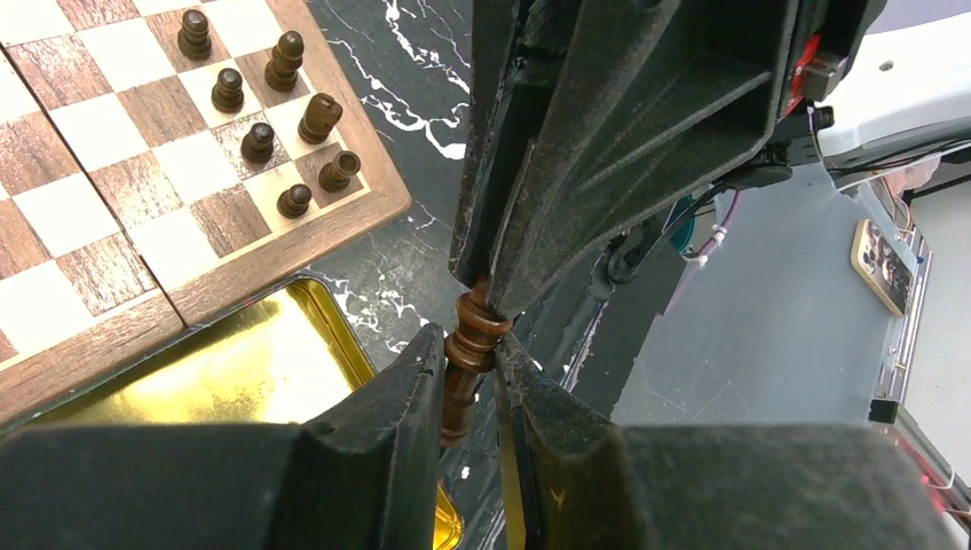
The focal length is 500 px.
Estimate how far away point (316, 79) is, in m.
0.286
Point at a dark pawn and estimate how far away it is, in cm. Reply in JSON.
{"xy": [284, 63], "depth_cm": 25.2}
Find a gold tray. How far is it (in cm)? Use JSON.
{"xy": [268, 367], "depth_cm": 27.6}
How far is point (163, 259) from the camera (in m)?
0.238
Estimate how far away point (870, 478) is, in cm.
3.2
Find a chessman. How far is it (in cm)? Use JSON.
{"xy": [322, 115], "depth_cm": 25.3}
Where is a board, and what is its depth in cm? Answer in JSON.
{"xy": [123, 91], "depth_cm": 23.7}
